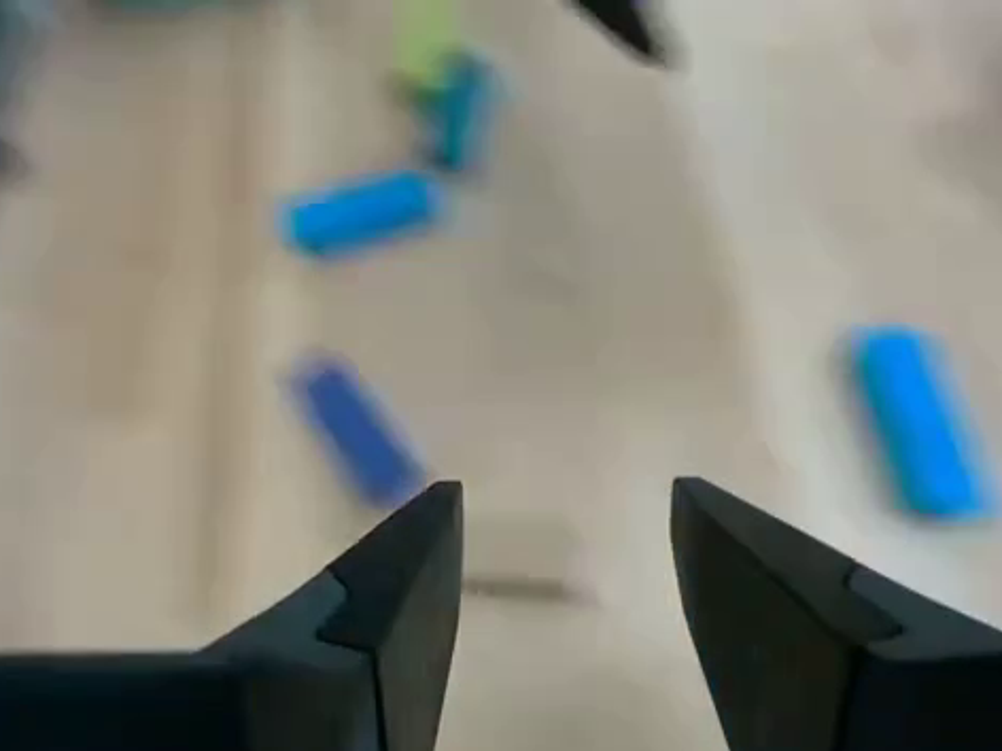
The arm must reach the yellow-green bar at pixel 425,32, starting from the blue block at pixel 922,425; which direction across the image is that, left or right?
left
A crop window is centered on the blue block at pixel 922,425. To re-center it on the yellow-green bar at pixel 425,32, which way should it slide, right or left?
left
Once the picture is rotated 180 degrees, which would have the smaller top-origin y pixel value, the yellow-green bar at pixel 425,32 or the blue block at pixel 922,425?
the blue block
